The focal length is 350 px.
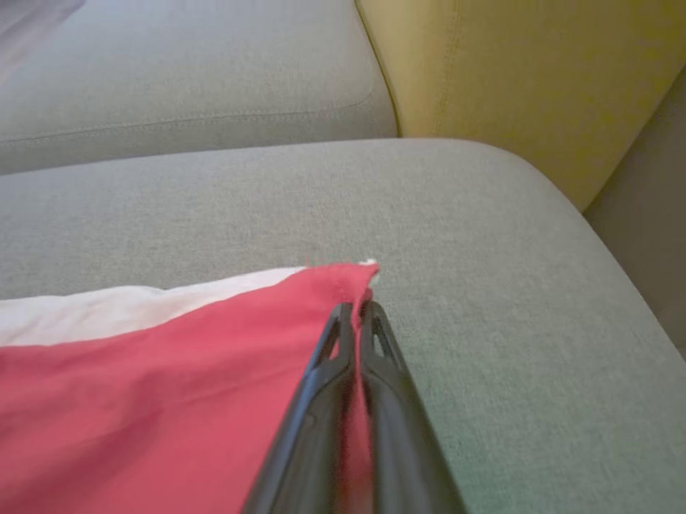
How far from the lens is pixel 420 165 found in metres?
0.320

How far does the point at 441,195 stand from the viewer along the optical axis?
0.286 metres

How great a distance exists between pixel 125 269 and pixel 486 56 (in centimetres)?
38.0

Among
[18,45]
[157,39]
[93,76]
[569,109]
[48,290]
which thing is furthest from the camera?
[18,45]

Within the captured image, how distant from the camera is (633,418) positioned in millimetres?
166

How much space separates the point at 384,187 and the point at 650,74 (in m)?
0.339

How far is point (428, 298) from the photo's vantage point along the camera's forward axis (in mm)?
211

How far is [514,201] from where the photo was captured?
0.944 ft

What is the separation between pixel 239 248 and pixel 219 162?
124mm

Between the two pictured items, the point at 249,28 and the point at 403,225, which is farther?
the point at 249,28

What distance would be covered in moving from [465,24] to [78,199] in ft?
1.261

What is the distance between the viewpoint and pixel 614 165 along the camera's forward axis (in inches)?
18.13

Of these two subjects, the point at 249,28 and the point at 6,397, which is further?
the point at 249,28

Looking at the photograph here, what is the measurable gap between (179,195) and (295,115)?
0.208 metres

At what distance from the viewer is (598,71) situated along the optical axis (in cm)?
36.5

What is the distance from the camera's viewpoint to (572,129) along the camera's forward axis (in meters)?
0.412

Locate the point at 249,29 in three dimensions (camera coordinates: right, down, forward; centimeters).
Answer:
(-14.4, -34.8, 56.3)

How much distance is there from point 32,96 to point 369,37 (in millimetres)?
486

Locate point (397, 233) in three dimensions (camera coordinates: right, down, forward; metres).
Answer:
(0.039, -0.017, 0.250)

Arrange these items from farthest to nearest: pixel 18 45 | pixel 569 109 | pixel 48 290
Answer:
pixel 18 45
pixel 569 109
pixel 48 290

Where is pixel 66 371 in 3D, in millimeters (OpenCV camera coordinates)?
(-131, 54, 163)

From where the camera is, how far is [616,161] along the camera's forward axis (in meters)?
0.455

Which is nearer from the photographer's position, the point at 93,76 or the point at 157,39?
the point at 93,76
